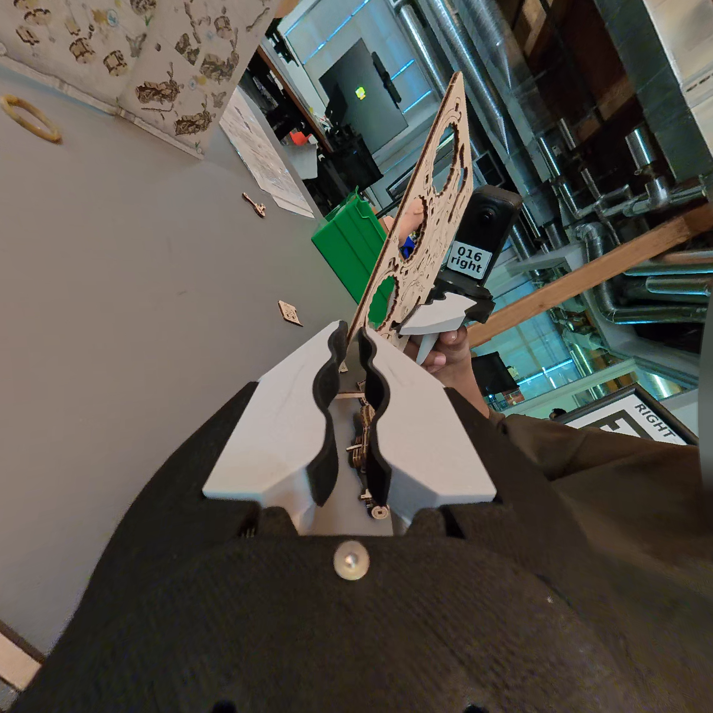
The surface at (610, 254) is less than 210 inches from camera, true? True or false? True
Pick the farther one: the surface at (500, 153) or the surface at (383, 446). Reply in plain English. Out of the surface at (500, 153) and the surface at (383, 446), the one further from the camera is the surface at (500, 153).
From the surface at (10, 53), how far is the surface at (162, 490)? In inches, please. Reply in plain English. Between the surface at (10, 53) and the surface at (162, 490), the distance is 9.2 inches.
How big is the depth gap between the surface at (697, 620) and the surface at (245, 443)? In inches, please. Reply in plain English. Measured from the camera, the surface at (697, 620) sits behind the surface at (245, 443) by 5.4 inches.
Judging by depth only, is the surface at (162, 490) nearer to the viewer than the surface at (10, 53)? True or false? True
